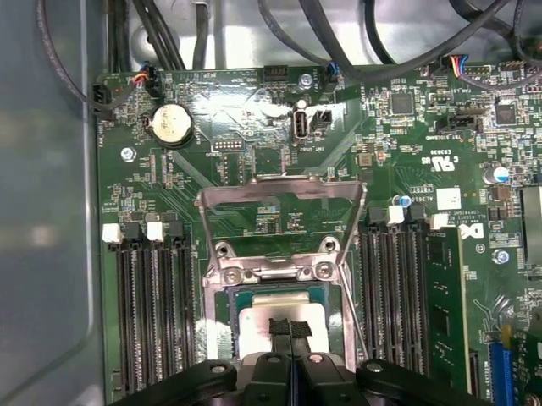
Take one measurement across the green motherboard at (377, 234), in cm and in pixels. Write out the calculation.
Real span ≈ 21.9 cm
Endpoints: (104, 233), (525, 235)
Span in pixels = sqrt((525 - 104)^2 + (235 - 233)^2) = 421 px
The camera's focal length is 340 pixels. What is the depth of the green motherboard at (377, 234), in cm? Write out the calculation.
Depth = focal length * real span / span in pixels = 340 * 21.9 / 421 = 17.7 cm
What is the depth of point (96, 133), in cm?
17.5
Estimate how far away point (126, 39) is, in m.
0.193
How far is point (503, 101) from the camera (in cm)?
18.6
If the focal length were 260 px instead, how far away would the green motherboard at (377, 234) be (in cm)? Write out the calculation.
Depth = focal length * real span / span in pixels = 260 * 21.9 / 421 = 13.5 cm
